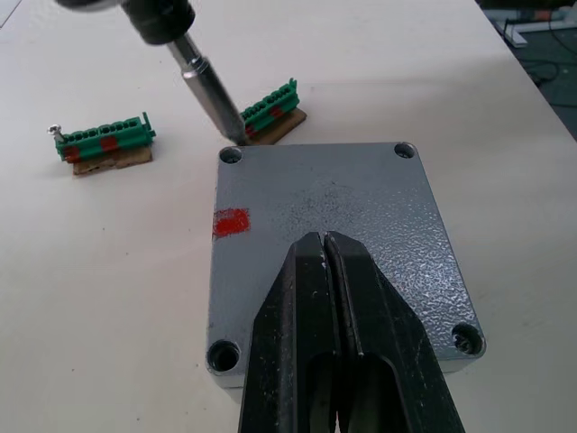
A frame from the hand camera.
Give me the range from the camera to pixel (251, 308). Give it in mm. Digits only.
90
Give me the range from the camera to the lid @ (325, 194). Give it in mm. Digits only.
114
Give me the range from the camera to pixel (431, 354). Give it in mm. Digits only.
60
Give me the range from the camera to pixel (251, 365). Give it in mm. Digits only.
61
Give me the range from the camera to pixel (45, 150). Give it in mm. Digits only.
192
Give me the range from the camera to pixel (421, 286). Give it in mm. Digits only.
96
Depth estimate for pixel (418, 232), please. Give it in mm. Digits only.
107
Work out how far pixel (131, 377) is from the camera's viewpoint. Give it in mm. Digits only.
124
